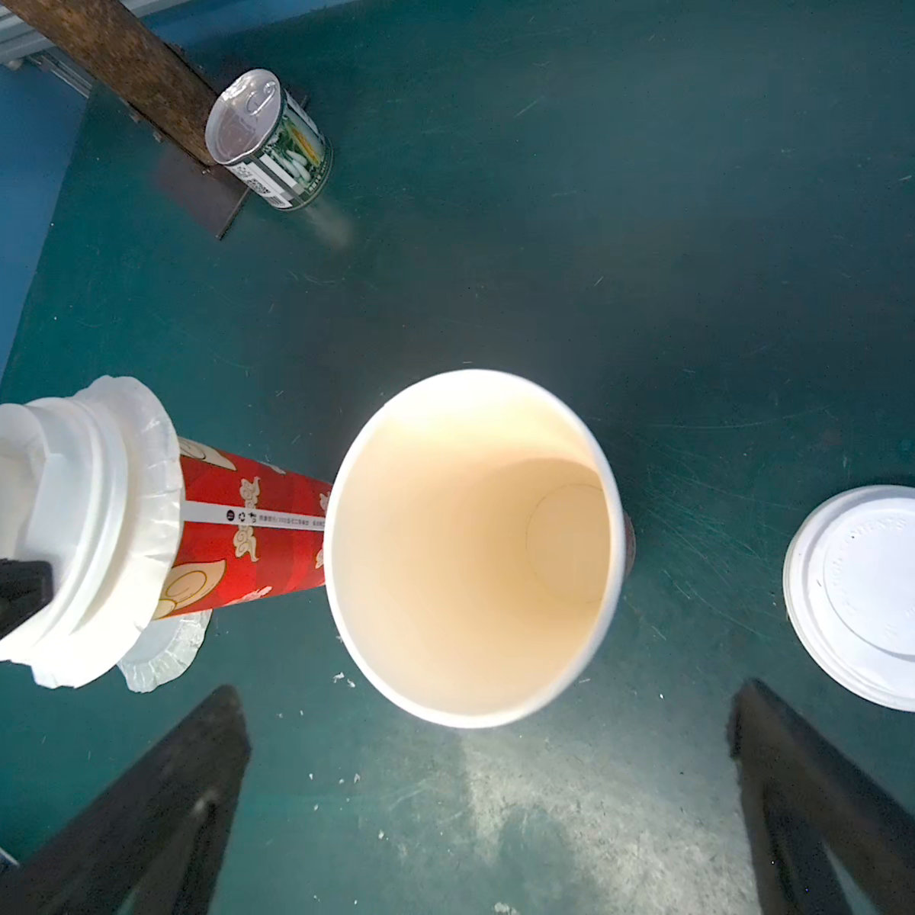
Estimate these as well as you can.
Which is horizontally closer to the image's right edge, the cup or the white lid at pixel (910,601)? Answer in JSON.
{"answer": "the white lid"}

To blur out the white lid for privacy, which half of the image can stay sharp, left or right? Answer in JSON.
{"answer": "left"}

